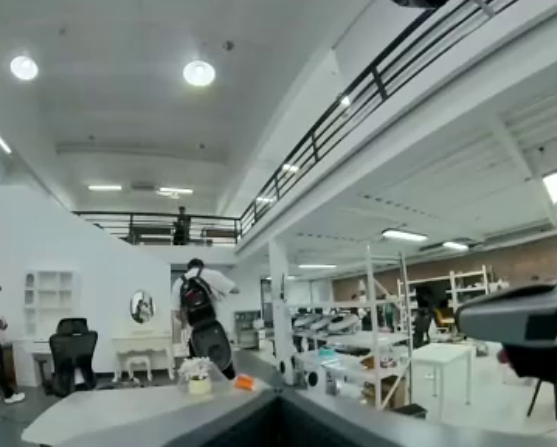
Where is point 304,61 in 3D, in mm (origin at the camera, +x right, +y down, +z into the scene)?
(430, -2749, 3697)

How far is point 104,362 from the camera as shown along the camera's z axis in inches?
114.73

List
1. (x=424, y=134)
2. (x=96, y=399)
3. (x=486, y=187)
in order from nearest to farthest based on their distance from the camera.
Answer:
(x=96, y=399), (x=424, y=134), (x=486, y=187)

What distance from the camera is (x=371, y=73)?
2.597m

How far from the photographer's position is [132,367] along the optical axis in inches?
115.22

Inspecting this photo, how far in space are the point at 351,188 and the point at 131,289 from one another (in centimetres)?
388.6

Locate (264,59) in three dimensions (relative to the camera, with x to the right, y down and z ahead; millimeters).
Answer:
(-271, -3314, 4419)

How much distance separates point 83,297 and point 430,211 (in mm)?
6161

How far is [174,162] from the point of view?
23.714 feet

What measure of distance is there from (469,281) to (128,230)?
939.0 cm

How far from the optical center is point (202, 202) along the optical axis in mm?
9523

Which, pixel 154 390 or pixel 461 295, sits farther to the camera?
pixel 461 295

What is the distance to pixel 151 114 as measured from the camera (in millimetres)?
5394

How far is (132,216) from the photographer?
5513 mm

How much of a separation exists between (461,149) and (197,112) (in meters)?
5.613

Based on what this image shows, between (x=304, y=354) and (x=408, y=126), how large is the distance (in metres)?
3.211

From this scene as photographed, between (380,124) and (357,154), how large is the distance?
1.327 ft

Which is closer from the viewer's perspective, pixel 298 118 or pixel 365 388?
pixel 365 388

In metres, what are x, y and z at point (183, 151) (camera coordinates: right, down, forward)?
(-2.850, -2.274, 6.950)

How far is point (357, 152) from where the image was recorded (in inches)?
91.16

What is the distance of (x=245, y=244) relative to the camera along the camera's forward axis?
17.755ft

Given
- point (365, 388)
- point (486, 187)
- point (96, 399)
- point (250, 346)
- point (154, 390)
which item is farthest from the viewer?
point (250, 346)

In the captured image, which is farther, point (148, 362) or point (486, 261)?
point (486, 261)
